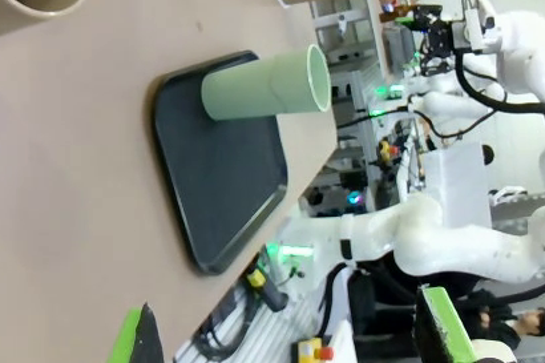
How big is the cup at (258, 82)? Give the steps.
Actual size ≈ 17.2 cm
Edges: (201, 88), (329, 76)
Apparent size = √((329 − 201)² + (88 − 76)²) = 129 px
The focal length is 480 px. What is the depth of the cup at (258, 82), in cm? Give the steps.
Depth = focal length × actual size / apparent size = 480 × 17.2 / 129 = 64.0 cm
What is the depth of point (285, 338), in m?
1.133
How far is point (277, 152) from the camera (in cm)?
84.8
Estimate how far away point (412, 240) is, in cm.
99.1
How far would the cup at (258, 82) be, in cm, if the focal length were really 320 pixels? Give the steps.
Depth = focal length × actual size / apparent size = 320 × 17.2 / 129 = 42.7 cm
